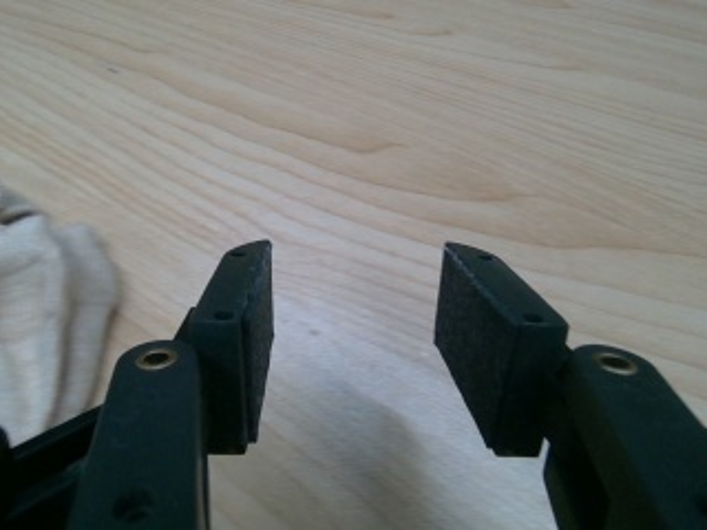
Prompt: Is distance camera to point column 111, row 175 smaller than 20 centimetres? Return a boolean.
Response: True

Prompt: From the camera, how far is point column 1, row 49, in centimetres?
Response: 22.1 centimetres.

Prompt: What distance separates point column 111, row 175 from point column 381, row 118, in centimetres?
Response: 11.0 centimetres.

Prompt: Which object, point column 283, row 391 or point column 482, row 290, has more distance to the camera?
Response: Point column 283, row 391.

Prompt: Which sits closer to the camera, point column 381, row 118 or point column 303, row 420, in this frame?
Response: Point column 303, row 420.

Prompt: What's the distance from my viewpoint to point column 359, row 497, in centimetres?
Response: 11.4 centimetres.

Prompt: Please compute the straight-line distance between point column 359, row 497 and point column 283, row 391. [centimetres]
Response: 3.2 centimetres.

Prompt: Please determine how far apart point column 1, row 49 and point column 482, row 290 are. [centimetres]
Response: 26.2 centimetres.

